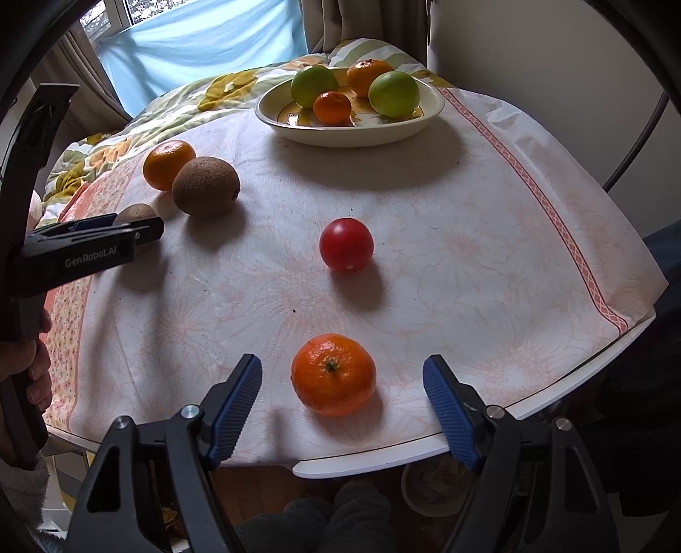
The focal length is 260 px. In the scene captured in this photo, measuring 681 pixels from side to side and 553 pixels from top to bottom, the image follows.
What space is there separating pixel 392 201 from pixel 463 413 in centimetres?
15.1

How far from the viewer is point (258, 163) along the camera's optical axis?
213 millimetres

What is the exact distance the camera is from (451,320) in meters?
0.14

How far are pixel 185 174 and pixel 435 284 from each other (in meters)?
0.20

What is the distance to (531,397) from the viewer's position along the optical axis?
4.22 inches

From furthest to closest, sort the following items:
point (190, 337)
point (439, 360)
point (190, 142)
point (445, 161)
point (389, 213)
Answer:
1. point (190, 142)
2. point (445, 161)
3. point (389, 213)
4. point (190, 337)
5. point (439, 360)

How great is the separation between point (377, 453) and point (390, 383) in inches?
1.44

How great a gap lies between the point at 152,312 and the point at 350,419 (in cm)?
15.4

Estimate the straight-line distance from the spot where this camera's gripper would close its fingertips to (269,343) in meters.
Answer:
0.04

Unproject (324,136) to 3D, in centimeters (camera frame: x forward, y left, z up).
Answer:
(18.2, 1.3, 12.3)

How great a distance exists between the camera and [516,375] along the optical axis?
0.12 m

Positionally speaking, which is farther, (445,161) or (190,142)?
(190,142)

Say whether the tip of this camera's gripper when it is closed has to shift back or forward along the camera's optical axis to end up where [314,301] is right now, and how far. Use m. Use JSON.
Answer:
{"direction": "forward", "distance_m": 0.021}

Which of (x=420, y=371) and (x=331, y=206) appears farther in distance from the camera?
(x=331, y=206)

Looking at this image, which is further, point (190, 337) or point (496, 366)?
point (190, 337)

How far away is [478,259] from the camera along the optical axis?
0.506ft

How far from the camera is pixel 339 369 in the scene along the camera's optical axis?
0.333ft

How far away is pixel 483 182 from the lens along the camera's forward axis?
0.611 feet

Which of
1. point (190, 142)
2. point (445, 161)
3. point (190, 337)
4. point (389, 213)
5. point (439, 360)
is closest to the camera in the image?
point (439, 360)

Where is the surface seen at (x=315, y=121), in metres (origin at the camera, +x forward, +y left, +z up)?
(0.231, 0.026, 0.177)

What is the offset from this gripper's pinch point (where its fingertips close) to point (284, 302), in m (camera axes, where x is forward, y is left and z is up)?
(0.022, 0.034, 0.030)

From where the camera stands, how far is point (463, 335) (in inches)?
5.27

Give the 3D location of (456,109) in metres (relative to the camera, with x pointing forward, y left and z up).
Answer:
(0.249, -0.147, 0.232)

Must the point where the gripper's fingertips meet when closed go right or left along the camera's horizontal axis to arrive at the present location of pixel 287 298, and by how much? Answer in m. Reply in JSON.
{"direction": "left", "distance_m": 0.032}

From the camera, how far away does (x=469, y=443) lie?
6.1 centimetres

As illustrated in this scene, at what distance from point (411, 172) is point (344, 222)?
0.10 metres

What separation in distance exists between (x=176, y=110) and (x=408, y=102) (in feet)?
3.36
